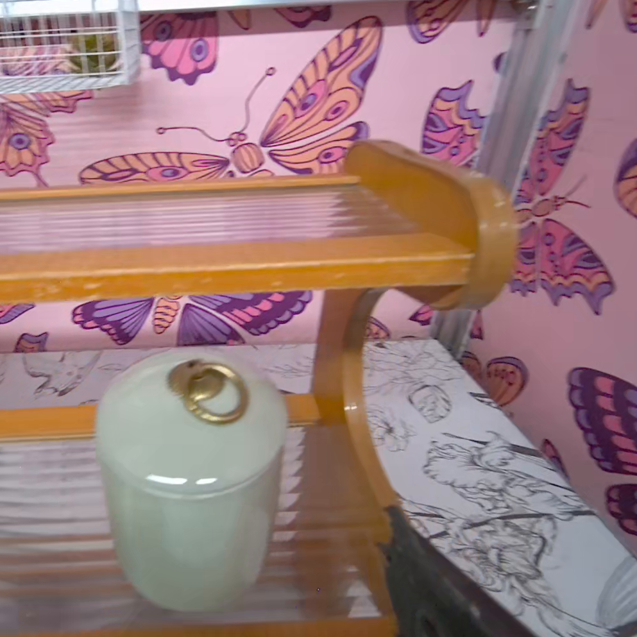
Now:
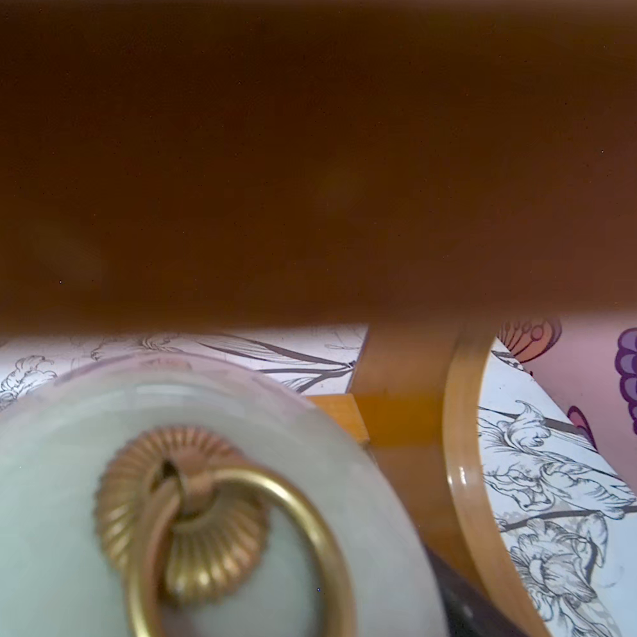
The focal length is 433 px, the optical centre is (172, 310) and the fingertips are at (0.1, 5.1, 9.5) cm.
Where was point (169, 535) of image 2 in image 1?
[191, 382]
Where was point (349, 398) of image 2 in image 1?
[310, 396]
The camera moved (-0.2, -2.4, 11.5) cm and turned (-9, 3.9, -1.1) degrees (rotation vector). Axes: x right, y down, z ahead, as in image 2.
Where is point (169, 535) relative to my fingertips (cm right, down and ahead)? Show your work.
Same point in image 1: (191, 382)
Lens distortion: small
Corrected for the turn = (191, 382) rotated by (9, -3.9, 1.1) degrees = (161, 313)
Disparity in y = 313 − 535 = -222 px
Pixels from centre = 313 − 310 = 3 px
Depth = (focal length × move down − pixels from centre × move ahead) ÷ disparity = (433 × (-2.4) − 3 × 11.5) ÷ (-222) = (-1039.2 − 34.5) ÷ (-222) = -1073.7 ÷ (-222) = 4.8 cm
Right of the camera ≈ 0.0 cm
Down from the camera ≈ 2.3 cm
Offset = (right, down, depth) − fingertips = (0.0, 2.3, 4.8) − (0.1, 5.1, 9.5) = (-0.1, -2.8, -4.7) cm
Between the fingers? no
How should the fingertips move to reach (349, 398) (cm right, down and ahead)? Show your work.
Same point in image 1: (310, 396)
Lens distortion: small
Corrected for the turn = (310, 396) rotated by (9, -3.9, 1.1) degrees = (275, 328)
Disparity in x = 275 − 349 = -74 px
Pixels from centre = 275 − 172 = 103 px
Depth = (focal length × move right − pixels from centre × move ahead) ÷ disparity = (433 × (-0.2) − 103 × 11.5) ÷ (-74) = (-86.6 − 1184.5) ÷ (-74) = -1271.1 ÷ (-74) = 17.2 cm
Right of the camera ≈ 7.1 cm
Down from the camera ≈ 3.3 cm
Offset = (right, down, depth) − fingertips = (7.1, 3.3, 17.2) − (0.1, 5.1, 9.5) = (7.0, -1.8, 7.7) cm
Between the fingers? no
